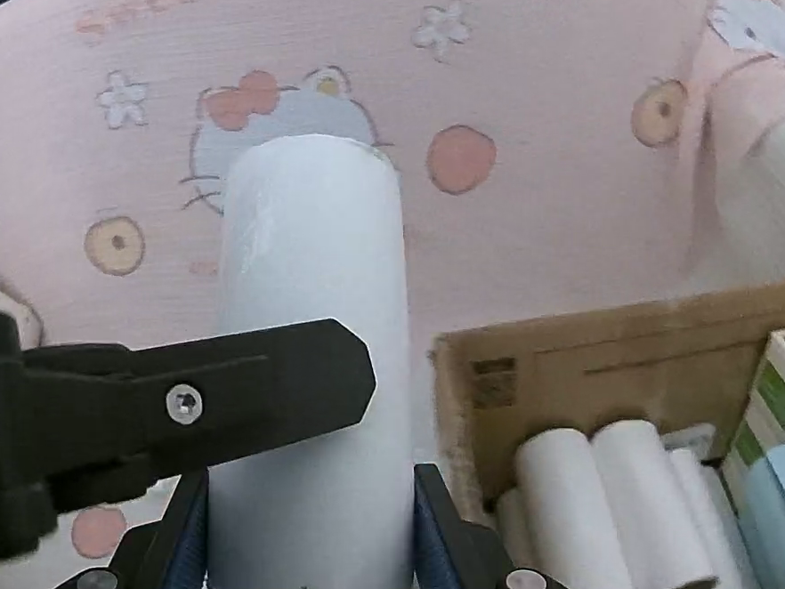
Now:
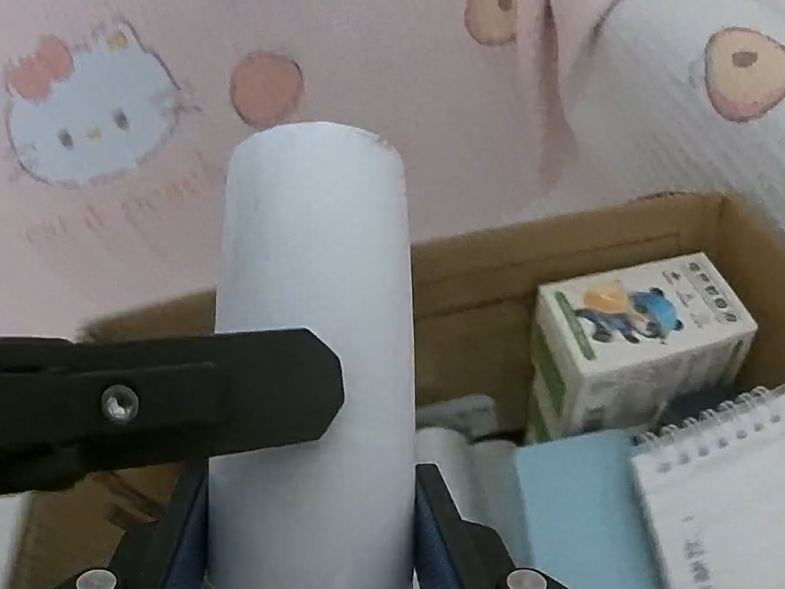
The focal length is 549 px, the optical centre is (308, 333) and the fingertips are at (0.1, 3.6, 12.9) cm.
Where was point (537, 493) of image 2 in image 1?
out of view
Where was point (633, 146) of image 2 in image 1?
[784, 238]
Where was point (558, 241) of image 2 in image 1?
[768, 302]
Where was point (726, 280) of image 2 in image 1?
out of view
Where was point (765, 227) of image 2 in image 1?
out of view
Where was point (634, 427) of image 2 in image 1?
out of view
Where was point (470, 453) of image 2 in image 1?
[701, 470]
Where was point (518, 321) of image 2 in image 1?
[748, 361]
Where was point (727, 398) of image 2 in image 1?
out of view
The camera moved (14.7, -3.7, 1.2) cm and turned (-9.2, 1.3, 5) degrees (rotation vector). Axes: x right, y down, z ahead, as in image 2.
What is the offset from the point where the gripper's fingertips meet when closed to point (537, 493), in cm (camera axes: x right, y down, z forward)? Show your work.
Match in image 1: out of view, so can't triangulate
Depth by eye ≈ 18.1 cm
Right of the camera ≈ 8.3 cm
Down from the camera ≈ 5.8 cm
From the fingertips = (right, down, depth) - fingertips = (8.3, 5.8, 18.1) - (0.1, 3.6, 12.9) = (8.2, 2.2, 5.2) cm
Between the fingers? no
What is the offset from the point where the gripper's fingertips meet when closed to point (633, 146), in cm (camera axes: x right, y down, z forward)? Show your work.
Match in image 1: (784, 238)
Lens distortion: too large to triangulate
Depth by eye ≈ 26.1 cm
Right of the camera ≈ 18.6 cm
Down from the camera ≈ -10.7 cm
From the fingertips = (right, down, depth) - fingertips = (18.6, -10.7, 26.1) - (0.1, 3.6, 12.9) = (18.5, -14.3, 13.2) cm
Between the fingers? no
